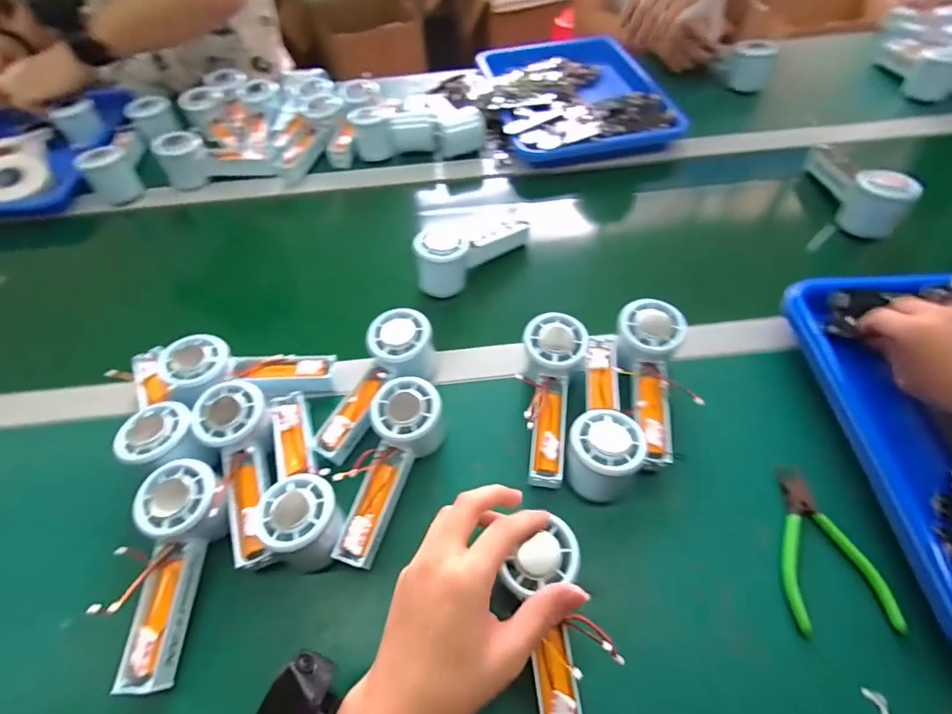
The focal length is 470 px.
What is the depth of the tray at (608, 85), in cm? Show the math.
Opposite edges: (510, 143), (688, 119)
Physical span across the line of sight ≈ 28.0 cm
Span in pixels = sqrt((688 - 510)^2 + (143 - 119)^2) = 180 px
Distance from the camera = focal length * physical span / span in pixels = 470 * 28.0 / 180 = 73.1 cm
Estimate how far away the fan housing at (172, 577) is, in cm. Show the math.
Opposite edges: (186, 458), (159, 692)
Physical span across the line of sight ≈ 17.2 cm
Span in pixels = sqrt((186 - 159)^2 + (692 - 458)^2) = 236 px
Distance from the camera = focal length * physical span / span in pixels = 470 * 17.2 / 236 = 34.3 cm
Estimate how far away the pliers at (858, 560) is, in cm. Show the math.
Opposite edges: (780, 469), (904, 634)
Physical span across the line of sight ≈ 15.8 cm
Span in pixels = sqrt((904 - 780)^2 + (634 - 469)^2) = 206 px
Distance from the camera = focal length * physical span / span in pixels = 470 * 15.8 / 206 = 36.0 cm
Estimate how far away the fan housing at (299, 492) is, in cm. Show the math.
Opposite edges: (271, 402), (325, 568)
Physical span across the line of sight ≈ 14.5 cm
Span in pixels = sqrt((325 - 271)^2 + (568 - 402)^2) = 175 px
Distance from the camera = focal length * physical span / span in pixels = 470 * 14.5 / 175 = 38.9 cm
